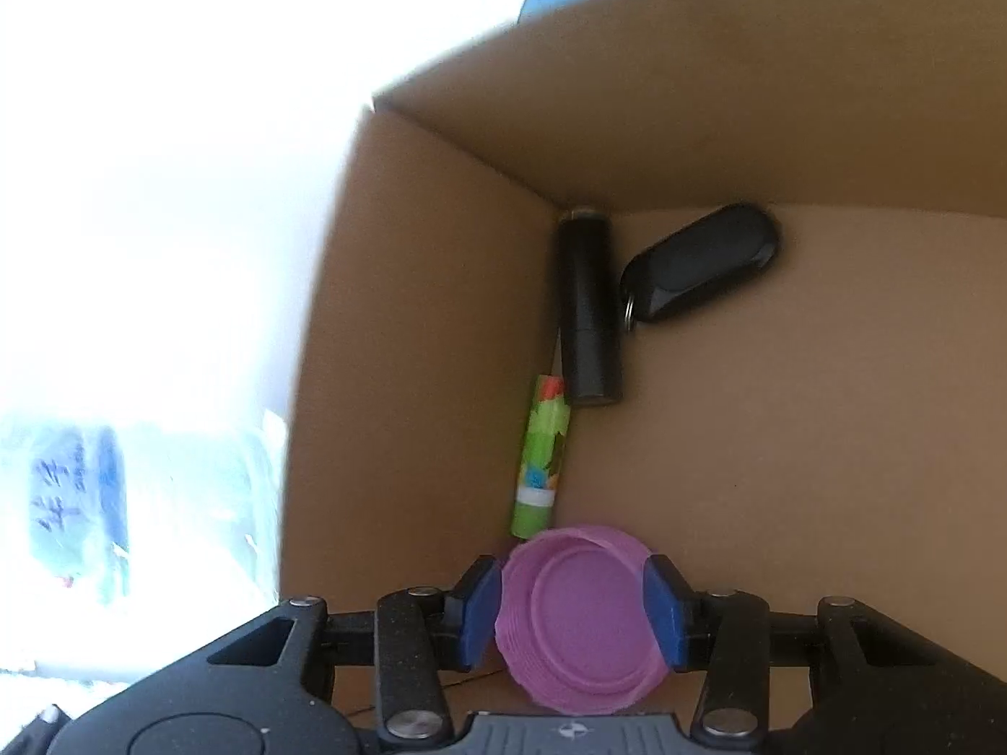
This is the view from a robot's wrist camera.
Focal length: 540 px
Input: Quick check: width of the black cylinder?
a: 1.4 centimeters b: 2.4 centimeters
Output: b
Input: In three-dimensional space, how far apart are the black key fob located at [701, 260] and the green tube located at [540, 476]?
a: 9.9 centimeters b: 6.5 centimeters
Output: a
